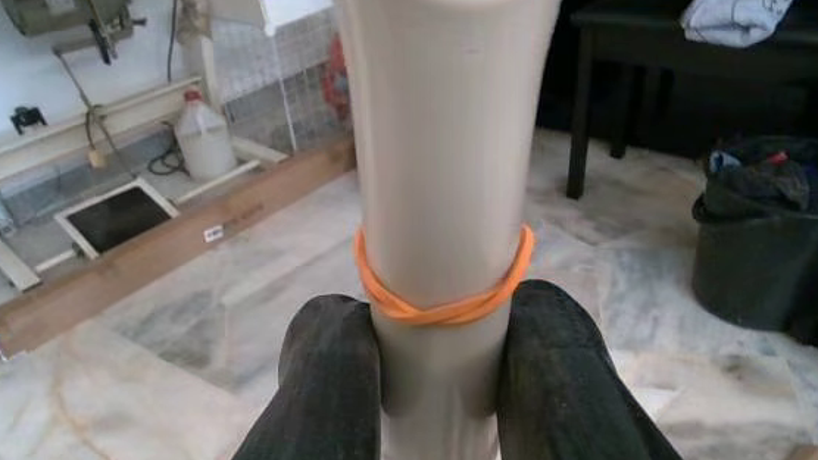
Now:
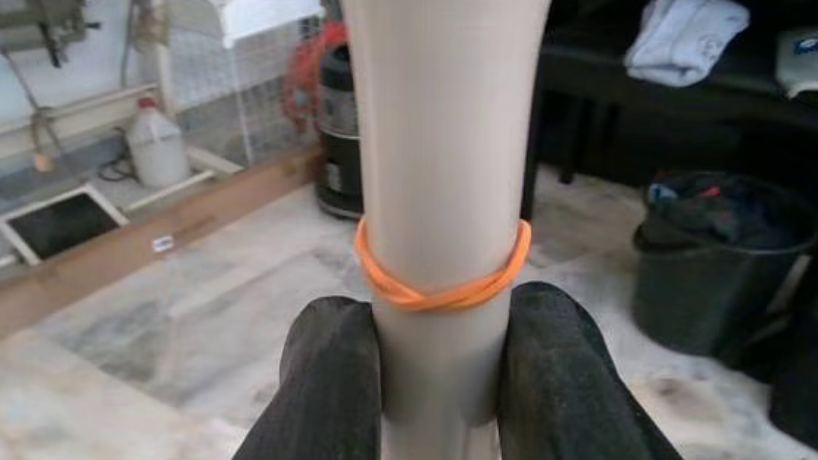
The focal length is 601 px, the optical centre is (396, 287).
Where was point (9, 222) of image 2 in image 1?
[68, 218]
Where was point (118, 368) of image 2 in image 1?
[176, 355]
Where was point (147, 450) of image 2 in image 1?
[207, 434]
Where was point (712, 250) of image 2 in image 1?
[781, 218]
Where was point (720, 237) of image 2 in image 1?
[789, 204]
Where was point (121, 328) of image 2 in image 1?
[177, 317]
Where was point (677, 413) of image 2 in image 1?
[745, 391]
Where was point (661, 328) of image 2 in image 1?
[724, 303]
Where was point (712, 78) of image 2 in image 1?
[779, 35]
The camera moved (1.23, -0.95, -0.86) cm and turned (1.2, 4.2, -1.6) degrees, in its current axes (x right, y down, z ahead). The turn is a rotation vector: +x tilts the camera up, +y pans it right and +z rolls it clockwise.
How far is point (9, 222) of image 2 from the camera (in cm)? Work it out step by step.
Same point in image 1: (68, 218)
Lens distortion: small
Corrected for the turn = (68, 218) rotated by (-1.2, -4.2, 1.6) degrees = (11, 218)
Disparity in y = 218 - 222 = -4 px, too small to triangulate
Estimated depth ≈ 141.0 cm
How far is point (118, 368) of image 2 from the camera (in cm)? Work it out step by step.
Same point in image 1: (176, 355)
Lens distortion: small
Corrected for the turn = (176, 355) rotated by (-1.2, -4.2, 1.6) degrees = (122, 363)
Disparity in y = 363 - 368 = -5 px, too small to triangulate
Estimated depth ≈ 115.8 cm
